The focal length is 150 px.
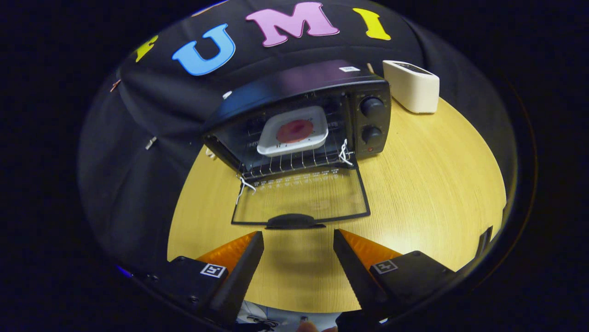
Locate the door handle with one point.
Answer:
(294, 221)

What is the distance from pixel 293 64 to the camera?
534 millimetres

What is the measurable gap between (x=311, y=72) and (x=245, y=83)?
54.5cm

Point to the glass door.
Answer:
[301,196]

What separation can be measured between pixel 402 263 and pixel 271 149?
0.311 metres

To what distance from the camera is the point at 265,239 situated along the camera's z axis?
0.281 meters

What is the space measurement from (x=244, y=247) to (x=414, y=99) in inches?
21.41

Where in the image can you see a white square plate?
(292, 131)

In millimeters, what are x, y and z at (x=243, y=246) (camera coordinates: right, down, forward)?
(-50, 76, 114)

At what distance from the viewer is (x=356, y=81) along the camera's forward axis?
16.2 cm

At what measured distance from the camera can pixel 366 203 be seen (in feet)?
0.856

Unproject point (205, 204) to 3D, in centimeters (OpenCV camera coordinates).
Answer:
(-29.1, 11.8, 39.9)

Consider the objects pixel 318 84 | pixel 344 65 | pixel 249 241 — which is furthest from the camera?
pixel 344 65

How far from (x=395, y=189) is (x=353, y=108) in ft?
0.638

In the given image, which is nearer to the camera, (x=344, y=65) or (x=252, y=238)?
(x=252, y=238)

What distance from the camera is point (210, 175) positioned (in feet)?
1.565

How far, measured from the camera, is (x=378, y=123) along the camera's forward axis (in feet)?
0.726

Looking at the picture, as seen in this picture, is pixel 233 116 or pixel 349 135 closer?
pixel 233 116

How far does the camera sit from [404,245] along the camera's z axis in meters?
0.187

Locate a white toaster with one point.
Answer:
[411, 86]

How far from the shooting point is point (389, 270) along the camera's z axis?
0.056 m
